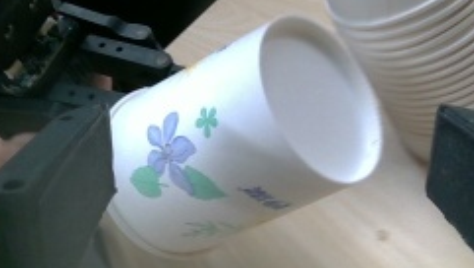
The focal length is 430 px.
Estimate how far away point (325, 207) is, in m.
0.26
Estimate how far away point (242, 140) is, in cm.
11.3
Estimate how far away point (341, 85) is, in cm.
13.6
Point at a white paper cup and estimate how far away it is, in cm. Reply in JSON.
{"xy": [250, 134], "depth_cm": 11.1}
